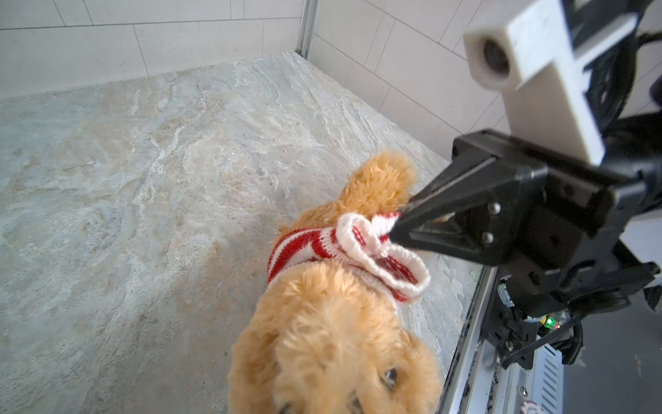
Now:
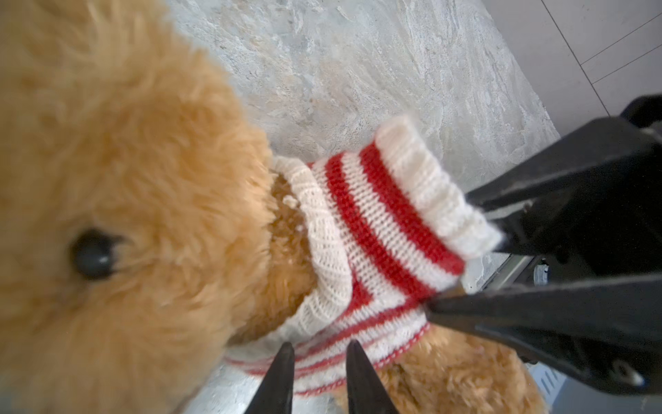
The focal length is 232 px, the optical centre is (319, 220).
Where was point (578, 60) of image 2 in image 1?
[460, 134]
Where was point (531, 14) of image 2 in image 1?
[420, 116]
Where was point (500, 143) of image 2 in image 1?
hidden
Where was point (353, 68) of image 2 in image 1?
[318, 195]
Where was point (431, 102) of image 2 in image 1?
hidden
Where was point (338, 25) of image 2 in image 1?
[301, 172]
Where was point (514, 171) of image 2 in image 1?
moved
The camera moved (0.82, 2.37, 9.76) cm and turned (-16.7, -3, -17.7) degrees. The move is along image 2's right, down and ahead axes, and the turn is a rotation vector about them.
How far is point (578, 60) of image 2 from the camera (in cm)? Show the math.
In image 1: (460, 134)
Lens distortion: small, but non-square pixels can throw off triangulation
Estimated depth ~ 40.9 cm
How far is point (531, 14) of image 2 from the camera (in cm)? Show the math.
In image 1: (420, 116)
Lens distortion: small, but non-square pixels can throw off triangulation
Estimated depth ~ 43.1 cm
